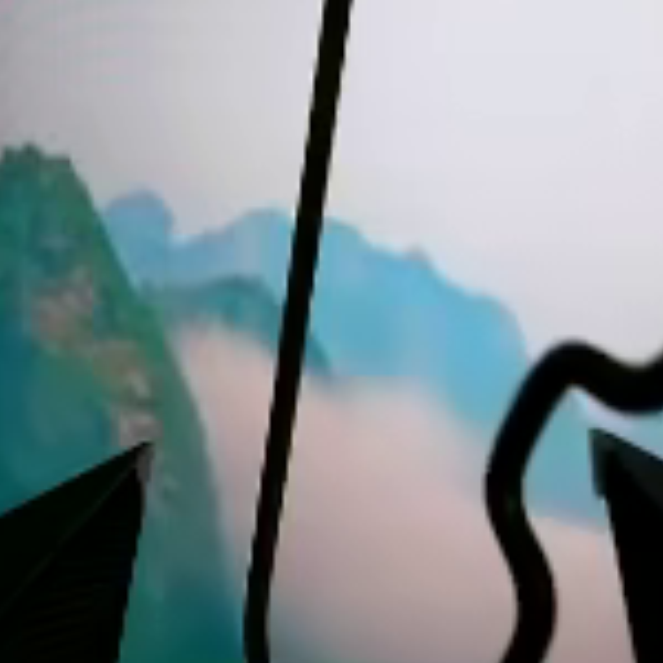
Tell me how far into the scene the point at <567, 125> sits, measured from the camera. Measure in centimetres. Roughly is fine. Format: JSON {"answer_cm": 19}
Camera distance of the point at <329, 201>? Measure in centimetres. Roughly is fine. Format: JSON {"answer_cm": 20}
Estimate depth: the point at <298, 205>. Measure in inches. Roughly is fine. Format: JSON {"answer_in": 8}
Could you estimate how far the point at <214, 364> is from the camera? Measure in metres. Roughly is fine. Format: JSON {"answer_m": 0.22}
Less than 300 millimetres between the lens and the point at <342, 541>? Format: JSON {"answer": true}
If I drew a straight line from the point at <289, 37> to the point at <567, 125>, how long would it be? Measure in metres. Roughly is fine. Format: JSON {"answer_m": 0.05}
